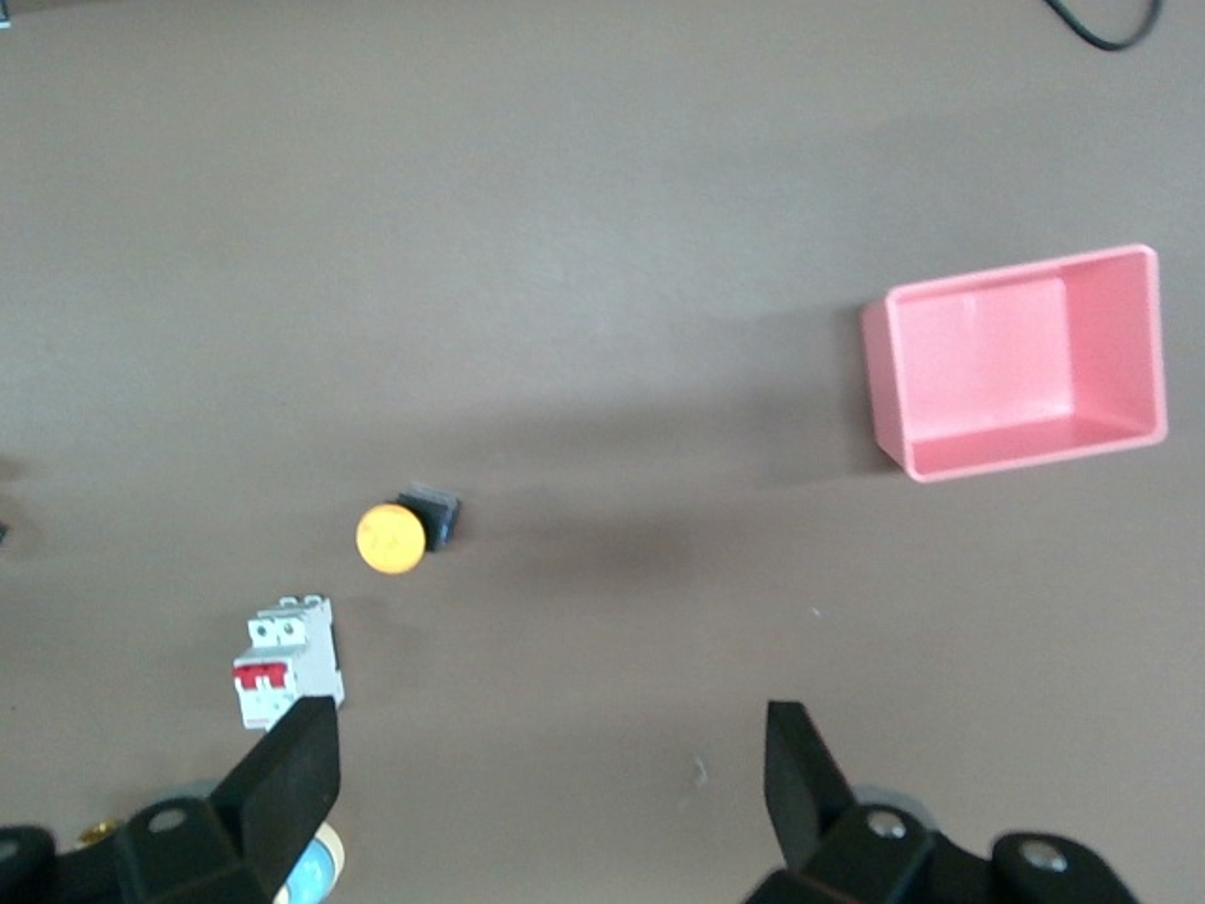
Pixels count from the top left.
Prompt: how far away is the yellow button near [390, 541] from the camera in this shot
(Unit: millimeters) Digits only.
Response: 406

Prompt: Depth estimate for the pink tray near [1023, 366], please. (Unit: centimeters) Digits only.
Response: 46.6

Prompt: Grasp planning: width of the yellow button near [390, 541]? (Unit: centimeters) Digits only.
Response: 3.9

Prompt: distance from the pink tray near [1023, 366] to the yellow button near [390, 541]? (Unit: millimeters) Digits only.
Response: 407

